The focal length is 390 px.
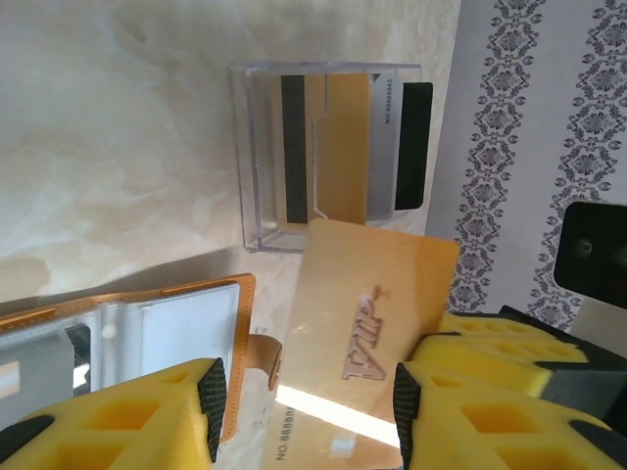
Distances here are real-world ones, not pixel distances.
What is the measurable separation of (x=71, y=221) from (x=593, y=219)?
0.214m

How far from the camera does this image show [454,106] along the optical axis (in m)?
0.644

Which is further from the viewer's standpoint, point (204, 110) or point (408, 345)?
point (204, 110)

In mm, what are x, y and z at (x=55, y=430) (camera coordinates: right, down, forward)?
(-40, 30, 60)

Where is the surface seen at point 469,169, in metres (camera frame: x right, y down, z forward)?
(0.272, -0.114, 0.642)

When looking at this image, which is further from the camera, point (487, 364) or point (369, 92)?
point (369, 92)

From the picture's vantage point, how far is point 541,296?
1.995 ft

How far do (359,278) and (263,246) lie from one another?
13.1cm

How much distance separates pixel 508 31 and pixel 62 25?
0.667 metres

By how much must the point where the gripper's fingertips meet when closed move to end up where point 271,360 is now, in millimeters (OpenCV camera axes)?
(-21, 37, 129)

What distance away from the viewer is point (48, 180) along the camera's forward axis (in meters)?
0.131

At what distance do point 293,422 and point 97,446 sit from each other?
0.258ft

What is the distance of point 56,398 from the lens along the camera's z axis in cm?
13.6

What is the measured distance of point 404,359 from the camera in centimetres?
12.7

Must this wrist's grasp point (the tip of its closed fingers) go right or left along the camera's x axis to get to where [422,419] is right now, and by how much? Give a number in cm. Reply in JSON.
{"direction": "right", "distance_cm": 2.2}

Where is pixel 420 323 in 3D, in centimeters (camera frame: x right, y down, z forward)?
(3.7, 2.8, 12.7)

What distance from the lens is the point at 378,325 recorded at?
126 mm

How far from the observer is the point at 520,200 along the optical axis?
610 millimetres

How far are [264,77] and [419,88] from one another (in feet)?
0.329

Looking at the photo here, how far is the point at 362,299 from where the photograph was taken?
0.409 ft

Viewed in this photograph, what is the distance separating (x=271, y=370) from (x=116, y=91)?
159mm

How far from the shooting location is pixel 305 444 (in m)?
0.128

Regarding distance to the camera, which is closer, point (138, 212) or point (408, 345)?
point (408, 345)

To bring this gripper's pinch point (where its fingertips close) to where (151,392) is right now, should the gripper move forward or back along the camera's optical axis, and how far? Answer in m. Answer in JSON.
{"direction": "back", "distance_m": 0.021}

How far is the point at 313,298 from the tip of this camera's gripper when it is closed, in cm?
3.4

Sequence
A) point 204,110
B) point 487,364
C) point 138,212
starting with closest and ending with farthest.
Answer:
point 487,364 → point 138,212 → point 204,110

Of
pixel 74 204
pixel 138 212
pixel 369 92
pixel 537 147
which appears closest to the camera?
pixel 74 204
